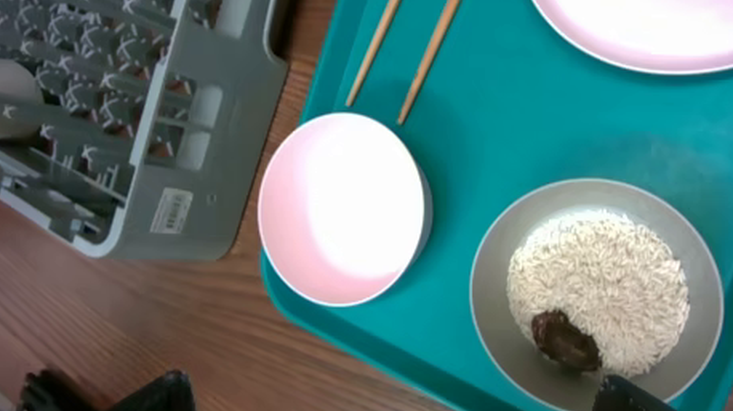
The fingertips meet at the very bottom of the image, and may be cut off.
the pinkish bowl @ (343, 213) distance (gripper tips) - 27.2 centimeters
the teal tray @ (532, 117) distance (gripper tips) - 25.8 centimeters
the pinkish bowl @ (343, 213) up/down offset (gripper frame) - down by 8.0 centimeters
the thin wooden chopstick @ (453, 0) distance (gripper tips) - 30.3 centimeters
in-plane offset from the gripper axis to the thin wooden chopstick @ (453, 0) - right by 3.9 centimeters and up by 5.7 centimeters
